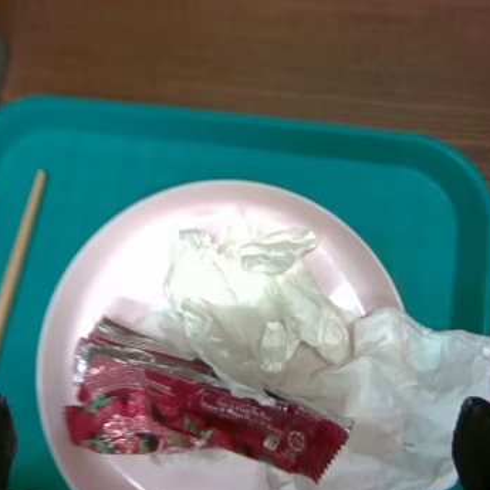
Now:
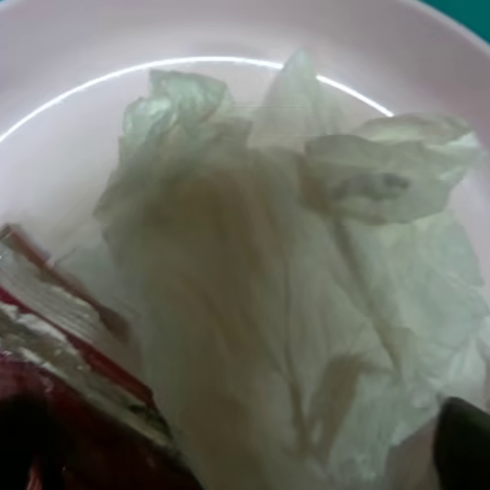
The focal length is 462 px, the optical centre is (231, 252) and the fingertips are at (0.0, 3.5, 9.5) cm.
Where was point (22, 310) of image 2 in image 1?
[122, 347]
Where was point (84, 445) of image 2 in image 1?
[163, 386]
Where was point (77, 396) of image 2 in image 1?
[154, 369]
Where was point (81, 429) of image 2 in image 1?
[161, 379]
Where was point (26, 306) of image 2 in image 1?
[123, 345]
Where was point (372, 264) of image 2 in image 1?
[273, 291]
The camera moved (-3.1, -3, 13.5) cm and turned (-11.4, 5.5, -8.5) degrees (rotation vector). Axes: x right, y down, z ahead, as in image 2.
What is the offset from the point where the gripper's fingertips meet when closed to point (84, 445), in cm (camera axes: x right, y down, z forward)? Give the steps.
In image 1: (163, 386)
Lens distortion: small
With the camera's turn undone = (163, 386) rotated by (11.4, -5.5, 8.5) degrees = (108, 278)
Disparity in y = 278 − 445 = -167 px
Pixels from centre = 278 − 252 = 26 px
Depth = (focal length × move down − pixels from centre × move ahead) ÷ disparity = (462 × (-3) − 26 × 13.5) ÷ (-167) = (-1386 − 351) ÷ (-167) = -1737 ÷ (-167) = 10.4 cm
Right of the camera = (x − centre x) × depth ÷ focal length = (84 − 231) × 10.4 ÷ 462 = -3.3 cm
Down from the camera = (y − centre y) × depth ÷ focal length = (445 − 252) × 10.4 ÷ 462 = 4.3 cm
Offset = (right, down, depth) − fingertips = (-3.3, 4.3, 10.4) − (0.0, 3.5, 9.5) = (-3.3, 0.8, 0.9) cm
If I closed now, would that point be between the fingertips? maybe
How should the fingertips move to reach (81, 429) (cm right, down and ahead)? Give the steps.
In image 1: (161, 379)
Lens distortion: small
With the camera's turn undone = (161, 379) rotated by (11.4, -5.5, 8.5) degrees = (107, 271)
Disparity in y = 271 − 429 = -158 px
Pixels from centre = 271 − 252 = 19 px
Depth = (focal length × move down − pixels from centre × move ahead) ÷ disparity = (462 × (-3) − 19 × 13.5) ÷ (-158) = (-1386 − 256.5) ÷ (-158) = -1642.5 ÷ (-158) = 10.4 cm
Right of the camera = (x − centre x) × depth ÷ focal length = (81 − 231) × 10.4 ÷ 462 = -3.4 cm
Down from the camera = (y − centre y) × depth ÷ focal length = (429 − 252) × 10.4 ÷ 462 = 4.0 cm
Offset = (right, down, depth) − fingertips = (-3.4, 4.0, 10.4) − (0.0, 3.5, 9.5) = (-3.4, 0.5, 0.9) cm
If I closed now, would that point be between the fingertips? maybe
